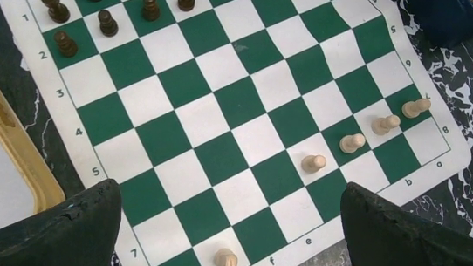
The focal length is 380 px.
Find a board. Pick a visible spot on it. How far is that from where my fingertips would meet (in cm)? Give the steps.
Where the fingertips would meet: at (229, 189), depth ≈ 14.9 cm
Board: at (228, 88), depth ≈ 33.9 cm
Ahead = object depth − fingertip depth = 33.9 − 14.9 = 19.0 cm
Right of the fingertips ≈ -0.4 cm
Down from the fingertips ≈ -6.8 cm
Straight-line distance = √(ahead² + right² + down²) = √(19.0² + (-0.4)² + (-6.8)²) = 20.2 cm
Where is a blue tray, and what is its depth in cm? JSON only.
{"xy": [451, 18], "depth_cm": 34.4}
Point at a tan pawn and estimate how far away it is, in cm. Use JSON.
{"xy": [352, 141], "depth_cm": 32.7}
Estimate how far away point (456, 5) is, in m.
0.333
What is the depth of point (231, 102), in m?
0.337
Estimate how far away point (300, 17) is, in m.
0.361
